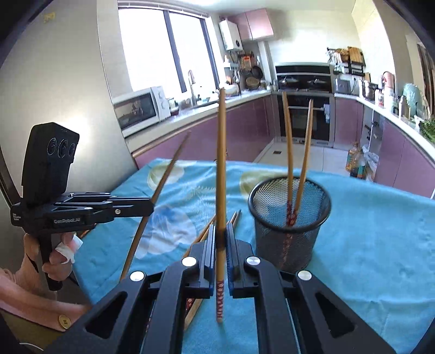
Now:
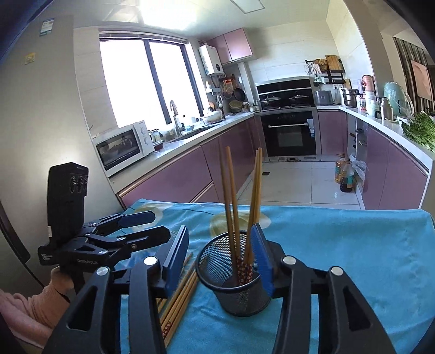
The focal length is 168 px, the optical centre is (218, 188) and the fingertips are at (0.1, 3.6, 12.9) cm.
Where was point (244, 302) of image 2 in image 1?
[285, 252]
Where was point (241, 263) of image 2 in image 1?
[291, 210]
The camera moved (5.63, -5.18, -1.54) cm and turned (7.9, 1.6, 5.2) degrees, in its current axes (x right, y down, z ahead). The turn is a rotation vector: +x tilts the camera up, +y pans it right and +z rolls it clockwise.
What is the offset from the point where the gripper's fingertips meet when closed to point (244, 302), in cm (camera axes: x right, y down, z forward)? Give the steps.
Match in image 1: (285, 252)
Lens distortion: too large to triangulate
Estimated depth ~ 16.4 cm
Right of the camera ~ 3.0 cm
Down from the camera ~ 13.4 cm
From the fingertips = (right, down, depth) - fingertips = (3.0, 13.4, 16.4) - (0.1, 3.6, 12.9) = (2.9, 9.8, 3.5) cm
Between the fingers? no
